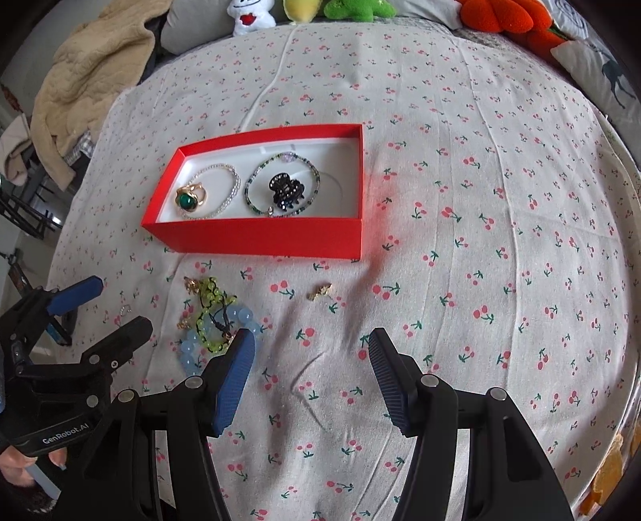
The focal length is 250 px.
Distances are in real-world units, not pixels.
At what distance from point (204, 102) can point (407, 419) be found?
0.453m

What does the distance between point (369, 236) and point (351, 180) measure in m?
0.047

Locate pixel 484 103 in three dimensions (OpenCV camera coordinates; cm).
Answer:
(23.6, -23.0, 21.8)

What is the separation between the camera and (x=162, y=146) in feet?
0.962

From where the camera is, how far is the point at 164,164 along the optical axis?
0.879 feet

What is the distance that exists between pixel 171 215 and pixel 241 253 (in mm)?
75

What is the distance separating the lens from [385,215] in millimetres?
192

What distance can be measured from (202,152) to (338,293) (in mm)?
187

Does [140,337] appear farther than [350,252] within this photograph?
No

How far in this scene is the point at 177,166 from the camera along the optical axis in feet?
0.663

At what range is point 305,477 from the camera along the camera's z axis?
0.419ft

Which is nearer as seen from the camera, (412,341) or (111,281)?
(412,341)

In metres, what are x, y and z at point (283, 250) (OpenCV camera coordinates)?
(-0.023, -0.016, 0.187)

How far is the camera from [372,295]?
172mm

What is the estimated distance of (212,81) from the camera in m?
0.321

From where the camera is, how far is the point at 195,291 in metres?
0.202

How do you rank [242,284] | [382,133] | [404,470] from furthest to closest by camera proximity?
[382,133], [242,284], [404,470]

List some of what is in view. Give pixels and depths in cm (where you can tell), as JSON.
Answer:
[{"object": "yellow-green braided bracelet", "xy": [210, 316]}, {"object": "small gold charm", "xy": [319, 291], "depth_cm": 18.4}, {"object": "red box", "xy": [256, 237], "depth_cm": 17.0}, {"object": "green-stone gold ring", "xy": [188, 198]}, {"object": "dark green bead bracelet", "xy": [256, 176]}, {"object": "beige blanket", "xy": [88, 76]}]
